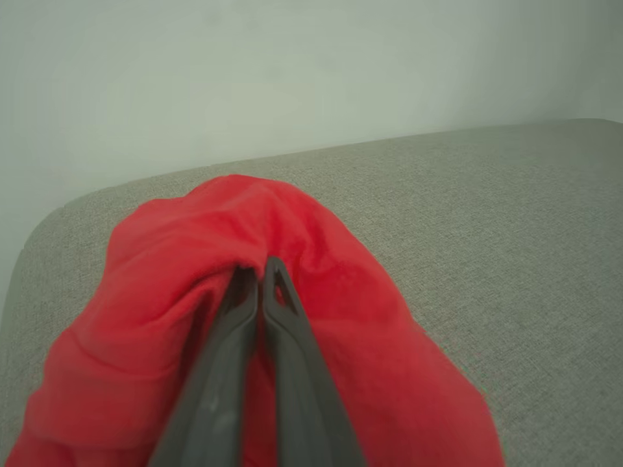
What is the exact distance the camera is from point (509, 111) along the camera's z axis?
56.2cm

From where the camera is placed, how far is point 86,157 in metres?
0.315

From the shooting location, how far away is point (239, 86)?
0.344m

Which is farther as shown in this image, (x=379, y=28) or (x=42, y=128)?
(x=379, y=28)

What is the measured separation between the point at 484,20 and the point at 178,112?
15.05 inches

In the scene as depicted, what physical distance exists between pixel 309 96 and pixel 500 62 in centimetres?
28.5

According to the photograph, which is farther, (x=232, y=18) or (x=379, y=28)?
(x=379, y=28)

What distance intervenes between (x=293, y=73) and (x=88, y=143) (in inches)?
9.09

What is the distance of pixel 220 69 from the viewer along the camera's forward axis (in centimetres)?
32.5

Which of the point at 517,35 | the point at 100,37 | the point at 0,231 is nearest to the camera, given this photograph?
the point at 100,37

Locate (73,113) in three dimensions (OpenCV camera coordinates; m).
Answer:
(-0.229, -0.117, 0.287)

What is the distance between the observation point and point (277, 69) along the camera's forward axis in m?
0.351

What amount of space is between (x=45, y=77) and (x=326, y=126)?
304 mm

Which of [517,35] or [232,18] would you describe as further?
[517,35]

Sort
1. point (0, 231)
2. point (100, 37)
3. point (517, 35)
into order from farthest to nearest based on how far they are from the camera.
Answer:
point (517, 35) > point (0, 231) > point (100, 37)

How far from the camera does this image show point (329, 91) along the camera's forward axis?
1.299 ft

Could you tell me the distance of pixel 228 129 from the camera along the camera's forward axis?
1.209 ft

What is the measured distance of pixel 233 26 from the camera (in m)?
0.308

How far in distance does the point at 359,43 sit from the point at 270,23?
105 millimetres

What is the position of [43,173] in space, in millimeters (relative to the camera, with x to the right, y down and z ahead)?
(-283, -65, 304)

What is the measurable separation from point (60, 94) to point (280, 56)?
0.713ft

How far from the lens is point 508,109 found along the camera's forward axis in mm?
554

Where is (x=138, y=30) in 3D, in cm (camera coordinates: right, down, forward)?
(-15.3, -18.1, 27.4)
